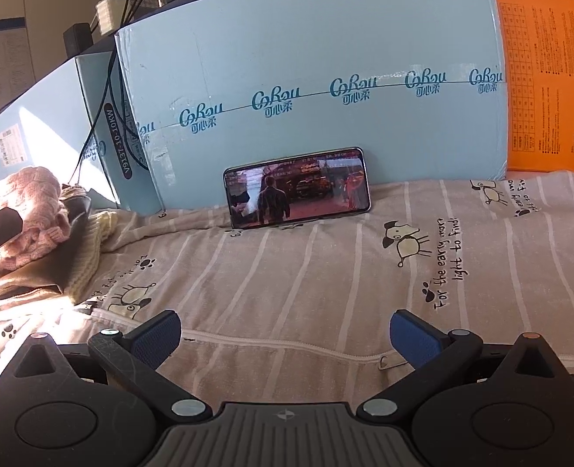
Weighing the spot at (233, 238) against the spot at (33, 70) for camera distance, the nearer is the spot at (233, 238).
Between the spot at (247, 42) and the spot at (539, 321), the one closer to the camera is the spot at (539, 321).
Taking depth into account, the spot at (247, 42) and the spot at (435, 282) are 0.29 m apart.
